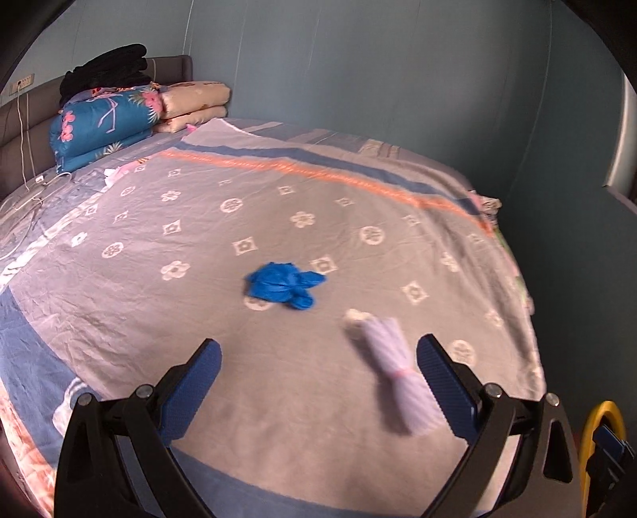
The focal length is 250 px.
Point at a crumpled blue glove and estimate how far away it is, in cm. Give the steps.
Position in the image: (282, 285)
Endpoints: (280, 303), (290, 263)
Size in the image = √((290 - 280)² + (303 - 263)²) = 41 px
Actual size ≈ 5.5 cm
Depth = focal length · actual size / size in the image = 250 · 5.5 / 41 = 33.5 cm
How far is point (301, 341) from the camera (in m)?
0.281
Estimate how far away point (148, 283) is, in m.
0.301
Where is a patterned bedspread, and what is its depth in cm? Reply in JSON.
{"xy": [278, 207], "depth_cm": 47.3}
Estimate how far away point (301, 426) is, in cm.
20.4
